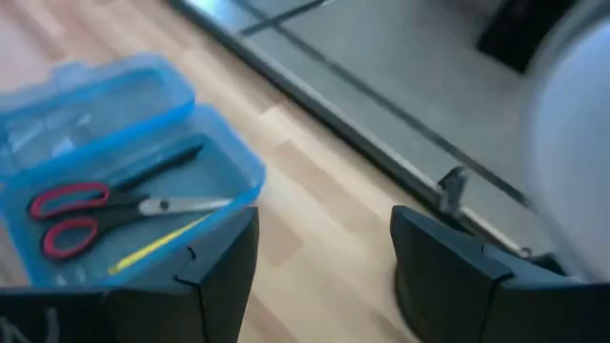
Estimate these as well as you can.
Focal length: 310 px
[INFO] lateral and vertical TCP move to the yellow pencil: 15.9 cm left, 11.5 cm down.
[INFO] lateral gap from the fingertips to the blue box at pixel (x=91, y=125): 26.9 cm left.
[INFO] fingertips to the yellow pencil along approach axis: 14.1 cm.
[INFO] the blue box offset from the gripper tips along pointing direction: 27.5 cm.
